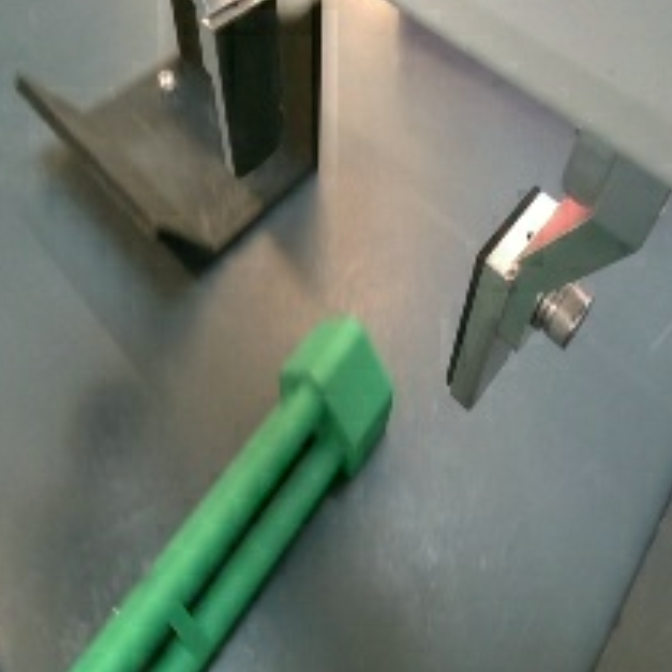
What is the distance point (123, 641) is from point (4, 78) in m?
0.296

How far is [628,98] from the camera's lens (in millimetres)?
61

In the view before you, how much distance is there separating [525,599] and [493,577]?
0.041 feet

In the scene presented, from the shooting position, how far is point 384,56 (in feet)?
1.131

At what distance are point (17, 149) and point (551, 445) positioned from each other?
0.307 m

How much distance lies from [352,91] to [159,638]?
0.264 metres

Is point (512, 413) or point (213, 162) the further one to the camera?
point (213, 162)

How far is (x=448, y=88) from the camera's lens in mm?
331

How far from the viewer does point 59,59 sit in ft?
1.072

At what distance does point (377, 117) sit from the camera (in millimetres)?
313

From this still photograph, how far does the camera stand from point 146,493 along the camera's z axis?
0.643 ft

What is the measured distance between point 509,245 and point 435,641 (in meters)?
0.116

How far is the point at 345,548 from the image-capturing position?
0.190m

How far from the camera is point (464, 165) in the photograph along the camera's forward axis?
0.295m

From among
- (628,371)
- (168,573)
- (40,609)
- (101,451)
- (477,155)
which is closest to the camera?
(168,573)

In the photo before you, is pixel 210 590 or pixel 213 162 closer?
pixel 210 590

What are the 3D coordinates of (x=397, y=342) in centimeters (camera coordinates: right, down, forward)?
(2.8, 0.2, 23.5)

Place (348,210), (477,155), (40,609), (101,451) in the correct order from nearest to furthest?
(40,609) → (101,451) → (348,210) → (477,155)

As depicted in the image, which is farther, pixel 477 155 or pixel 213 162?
pixel 477 155

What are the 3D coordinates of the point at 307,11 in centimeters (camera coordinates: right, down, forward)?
(-1.3, -11.3, 23.2)

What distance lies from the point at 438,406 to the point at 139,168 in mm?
184

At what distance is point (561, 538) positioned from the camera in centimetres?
19.6

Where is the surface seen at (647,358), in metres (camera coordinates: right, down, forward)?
(0.147, 0.008, 0.237)
